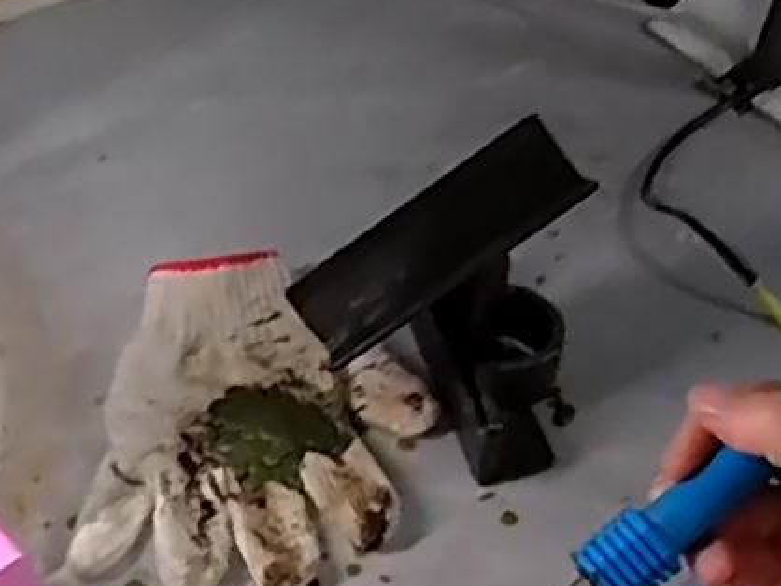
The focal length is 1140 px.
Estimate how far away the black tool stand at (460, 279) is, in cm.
50.6
